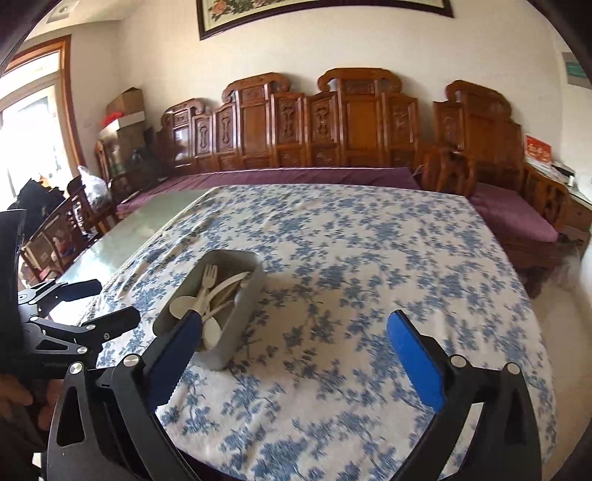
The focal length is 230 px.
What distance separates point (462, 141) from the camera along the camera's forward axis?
3.233 feet

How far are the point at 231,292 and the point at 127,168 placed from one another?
1905 millimetres

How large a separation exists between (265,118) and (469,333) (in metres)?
1.54

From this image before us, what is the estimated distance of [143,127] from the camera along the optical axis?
1.56 metres

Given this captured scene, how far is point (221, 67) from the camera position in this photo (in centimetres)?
123.0

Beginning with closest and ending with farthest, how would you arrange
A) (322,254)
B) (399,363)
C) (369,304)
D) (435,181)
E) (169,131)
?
(399,363) < (369,304) < (322,254) < (435,181) < (169,131)

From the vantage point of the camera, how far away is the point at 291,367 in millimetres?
275

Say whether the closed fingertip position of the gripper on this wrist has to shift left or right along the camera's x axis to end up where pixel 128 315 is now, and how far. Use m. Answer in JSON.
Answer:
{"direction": "left", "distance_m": 0.130}

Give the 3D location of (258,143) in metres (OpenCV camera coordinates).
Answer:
(-0.249, -0.724, 1.422)

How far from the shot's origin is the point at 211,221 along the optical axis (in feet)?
2.12

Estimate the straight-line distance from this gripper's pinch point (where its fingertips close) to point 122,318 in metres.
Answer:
0.13

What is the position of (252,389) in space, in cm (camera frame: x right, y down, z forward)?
(-5.4, 18.0, 25.2)

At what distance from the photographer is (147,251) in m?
0.56

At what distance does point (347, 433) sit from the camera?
0.19m

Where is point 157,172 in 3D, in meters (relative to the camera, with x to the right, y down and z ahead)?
(-1.244, -0.701, 1.706)

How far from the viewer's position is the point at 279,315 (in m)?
0.35

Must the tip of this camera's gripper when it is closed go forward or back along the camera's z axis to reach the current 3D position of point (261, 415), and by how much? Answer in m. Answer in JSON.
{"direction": "forward", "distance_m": 0.091}

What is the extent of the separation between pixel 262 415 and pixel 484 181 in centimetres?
160.2

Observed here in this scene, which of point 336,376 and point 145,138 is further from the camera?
point 145,138

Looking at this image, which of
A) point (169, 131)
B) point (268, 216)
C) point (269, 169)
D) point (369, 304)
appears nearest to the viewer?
point (369, 304)

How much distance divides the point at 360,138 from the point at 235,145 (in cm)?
86.6

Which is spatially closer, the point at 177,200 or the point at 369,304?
the point at 369,304

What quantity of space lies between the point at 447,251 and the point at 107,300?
2.579 ft

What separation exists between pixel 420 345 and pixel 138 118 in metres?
2.37

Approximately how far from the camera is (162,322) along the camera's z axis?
0.30 metres

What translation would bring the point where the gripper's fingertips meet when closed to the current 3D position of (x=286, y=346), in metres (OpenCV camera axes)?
(-0.013, 0.100, 0.174)
